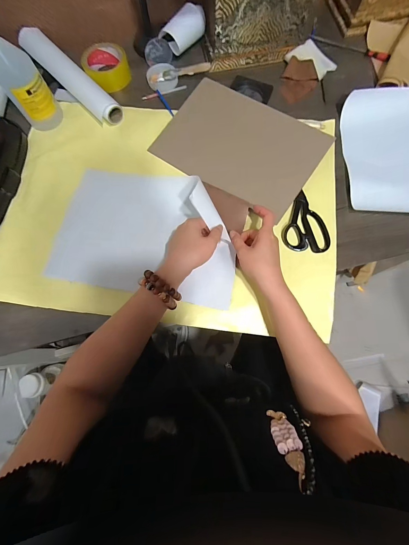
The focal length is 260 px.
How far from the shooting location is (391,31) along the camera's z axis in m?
0.611

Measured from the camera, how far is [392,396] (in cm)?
105.1

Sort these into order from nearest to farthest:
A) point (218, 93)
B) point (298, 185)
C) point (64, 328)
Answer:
point (64, 328), point (298, 185), point (218, 93)

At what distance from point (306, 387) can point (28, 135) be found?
28.27 inches

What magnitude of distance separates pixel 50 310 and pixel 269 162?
50.3 centimetres

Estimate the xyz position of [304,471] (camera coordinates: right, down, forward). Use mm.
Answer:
(89, 177, 232)

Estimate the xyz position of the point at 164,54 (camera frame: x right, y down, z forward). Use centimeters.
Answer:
(-9.4, -50.7, 60.5)

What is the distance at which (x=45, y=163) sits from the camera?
0.537 m

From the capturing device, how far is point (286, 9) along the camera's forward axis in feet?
1.723

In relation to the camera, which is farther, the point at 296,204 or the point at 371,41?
the point at 371,41

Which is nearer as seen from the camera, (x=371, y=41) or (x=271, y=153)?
(x=271, y=153)

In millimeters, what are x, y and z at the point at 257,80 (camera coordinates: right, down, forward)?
(117, -430, 582)

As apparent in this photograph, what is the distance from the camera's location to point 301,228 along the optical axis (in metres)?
0.495

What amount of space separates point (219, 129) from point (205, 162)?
0.078 metres

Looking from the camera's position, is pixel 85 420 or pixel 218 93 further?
pixel 218 93

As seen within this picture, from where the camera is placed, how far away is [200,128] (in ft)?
1.838

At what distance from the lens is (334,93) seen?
1.880 ft

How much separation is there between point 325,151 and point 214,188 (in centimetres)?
22.6

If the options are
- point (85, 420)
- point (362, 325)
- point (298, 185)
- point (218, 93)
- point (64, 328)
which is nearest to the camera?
point (85, 420)

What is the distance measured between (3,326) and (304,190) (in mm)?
606

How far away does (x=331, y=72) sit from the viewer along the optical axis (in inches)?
23.14

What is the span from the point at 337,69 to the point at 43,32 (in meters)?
0.685

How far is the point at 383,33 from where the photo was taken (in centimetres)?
61.3
